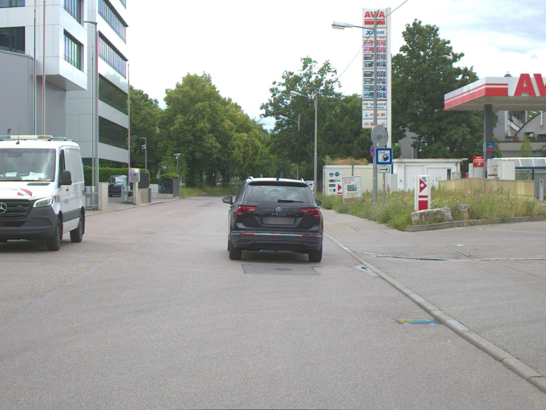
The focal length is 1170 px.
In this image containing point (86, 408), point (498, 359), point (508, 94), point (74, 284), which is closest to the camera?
point (86, 408)

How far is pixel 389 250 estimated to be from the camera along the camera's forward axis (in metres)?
26.1

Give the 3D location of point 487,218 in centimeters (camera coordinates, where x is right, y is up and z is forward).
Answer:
(654, -41, 3572)

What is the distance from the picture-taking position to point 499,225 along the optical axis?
34.5 m

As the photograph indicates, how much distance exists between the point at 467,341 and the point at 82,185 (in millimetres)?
14948

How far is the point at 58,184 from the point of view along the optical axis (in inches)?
947

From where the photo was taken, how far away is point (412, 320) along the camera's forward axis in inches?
552

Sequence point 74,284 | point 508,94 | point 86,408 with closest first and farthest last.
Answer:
point 86,408
point 74,284
point 508,94

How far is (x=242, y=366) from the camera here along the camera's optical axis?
9.86 meters

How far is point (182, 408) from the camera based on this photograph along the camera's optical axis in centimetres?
798

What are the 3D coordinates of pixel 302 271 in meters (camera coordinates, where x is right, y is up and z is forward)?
(0.50, -1.14, 20.20)

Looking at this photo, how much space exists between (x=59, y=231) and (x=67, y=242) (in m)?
0.67

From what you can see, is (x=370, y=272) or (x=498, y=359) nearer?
(x=498, y=359)

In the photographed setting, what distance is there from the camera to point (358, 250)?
2624 cm

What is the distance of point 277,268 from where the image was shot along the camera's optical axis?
2045 centimetres

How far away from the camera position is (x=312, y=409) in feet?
26.7

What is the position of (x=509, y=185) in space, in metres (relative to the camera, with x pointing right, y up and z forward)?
(9.14, 0.76, 45.19)

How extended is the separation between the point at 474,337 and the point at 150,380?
14.5ft

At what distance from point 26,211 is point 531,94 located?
30727 millimetres

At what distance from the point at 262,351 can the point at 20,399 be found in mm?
3173

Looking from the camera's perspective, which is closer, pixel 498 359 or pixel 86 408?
pixel 86 408

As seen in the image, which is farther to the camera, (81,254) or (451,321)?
(81,254)

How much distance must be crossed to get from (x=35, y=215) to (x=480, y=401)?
53.7 feet
